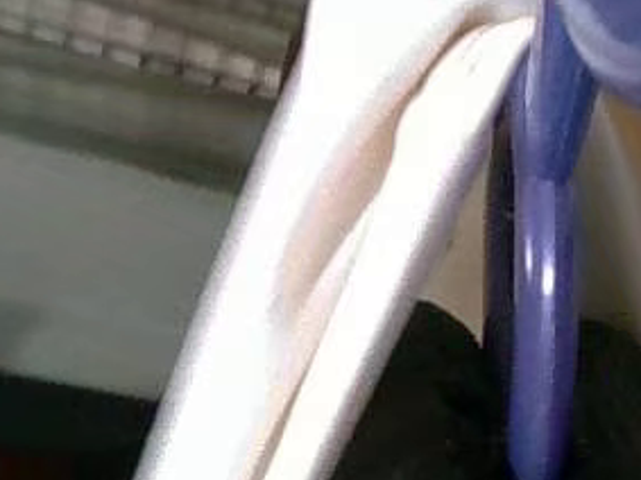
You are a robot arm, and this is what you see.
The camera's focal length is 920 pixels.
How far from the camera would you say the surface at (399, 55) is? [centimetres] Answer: 8.8 centimetres or so.
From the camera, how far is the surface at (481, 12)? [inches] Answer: Around 3.3 inches.
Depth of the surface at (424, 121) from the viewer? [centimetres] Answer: It's roughly 7.8 centimetres from the lens.
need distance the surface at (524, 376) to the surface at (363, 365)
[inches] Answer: Estimated: 0.5 inches.
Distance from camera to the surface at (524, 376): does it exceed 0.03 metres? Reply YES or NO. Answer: YES
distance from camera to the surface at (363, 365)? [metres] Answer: It's 0.069 metres away.
